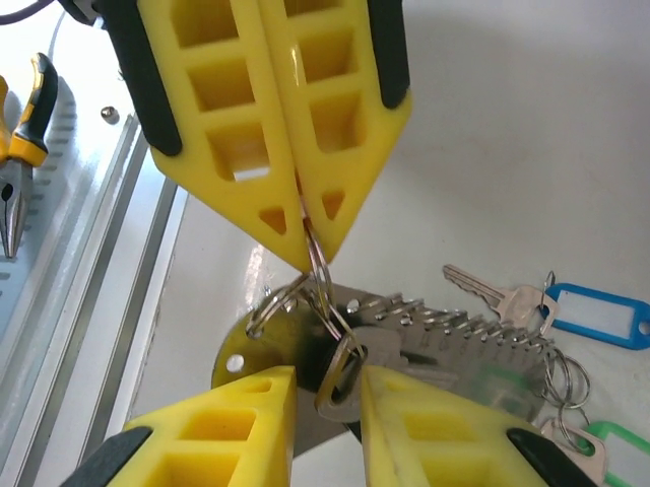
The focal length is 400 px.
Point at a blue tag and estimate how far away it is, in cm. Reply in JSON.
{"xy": [616, 320], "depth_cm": 17.7}
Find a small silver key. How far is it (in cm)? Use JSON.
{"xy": [515, 304], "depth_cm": 18.6}
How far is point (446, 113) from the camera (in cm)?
23.5
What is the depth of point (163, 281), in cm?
22.2
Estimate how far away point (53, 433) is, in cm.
19.8
